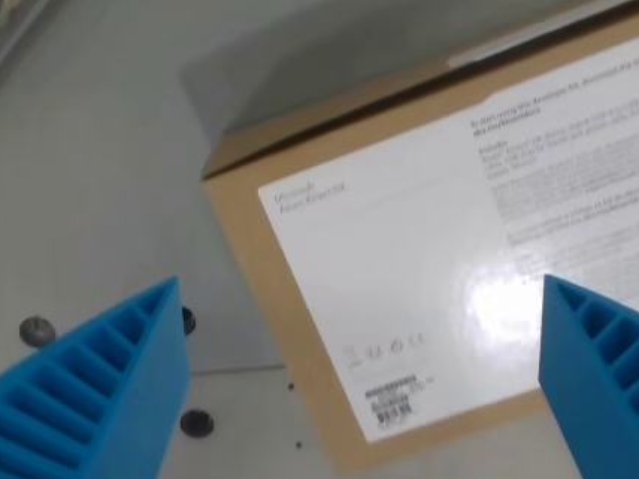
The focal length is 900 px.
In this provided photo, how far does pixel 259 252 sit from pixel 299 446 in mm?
153

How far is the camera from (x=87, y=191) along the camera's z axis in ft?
1.415

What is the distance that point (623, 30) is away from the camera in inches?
13.33

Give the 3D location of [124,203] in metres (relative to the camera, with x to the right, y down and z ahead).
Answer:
(-0.092, -0.017, 0.433)

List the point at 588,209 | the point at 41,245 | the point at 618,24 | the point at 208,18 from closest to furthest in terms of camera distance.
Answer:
1. the point at 618,24
2. the point at 588,209
3. the point at 208,18
4. the point at 41,245

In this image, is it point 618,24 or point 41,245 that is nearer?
point 618,24

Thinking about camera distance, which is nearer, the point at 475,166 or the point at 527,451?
the point at 475,166

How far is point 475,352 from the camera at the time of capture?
38.7 cm

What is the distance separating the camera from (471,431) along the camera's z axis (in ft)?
1.317

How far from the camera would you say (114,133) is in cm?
42.1

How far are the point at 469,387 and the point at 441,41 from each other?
0.153 m

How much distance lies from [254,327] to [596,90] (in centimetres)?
20.3

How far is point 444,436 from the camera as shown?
0.403 meters

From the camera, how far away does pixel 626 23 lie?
0.338 m

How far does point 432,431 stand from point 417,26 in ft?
0.591

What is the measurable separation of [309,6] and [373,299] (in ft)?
0.425

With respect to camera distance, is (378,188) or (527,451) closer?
(378,188)

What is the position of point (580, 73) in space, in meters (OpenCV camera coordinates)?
(0.099, -0.063, 0.344)

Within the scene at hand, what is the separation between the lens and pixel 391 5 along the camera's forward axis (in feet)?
1.300

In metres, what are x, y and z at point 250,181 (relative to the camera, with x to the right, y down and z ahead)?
(-0.028, -0.023, 0.363)

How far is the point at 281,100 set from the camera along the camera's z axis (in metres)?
0.413

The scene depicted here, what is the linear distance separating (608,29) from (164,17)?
18.5cm

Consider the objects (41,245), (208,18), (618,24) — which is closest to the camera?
(618,24)
